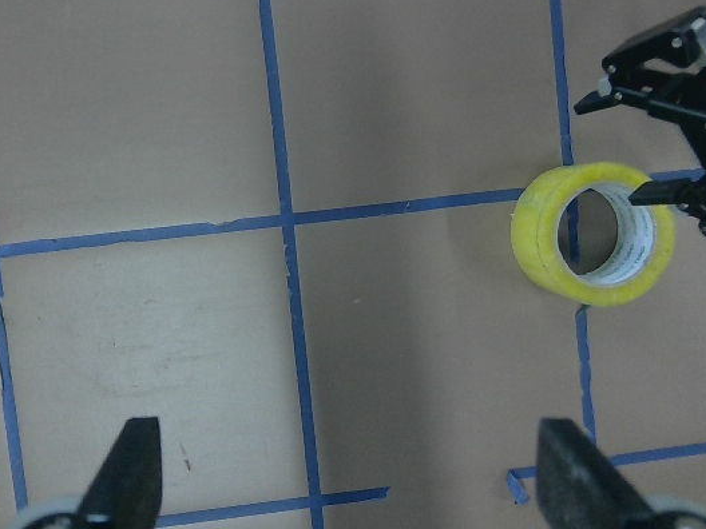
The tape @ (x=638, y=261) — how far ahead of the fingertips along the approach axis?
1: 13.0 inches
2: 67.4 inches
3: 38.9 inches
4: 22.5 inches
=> 1: 13.0 inches
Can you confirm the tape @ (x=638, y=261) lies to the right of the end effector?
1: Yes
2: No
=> 1: Yes
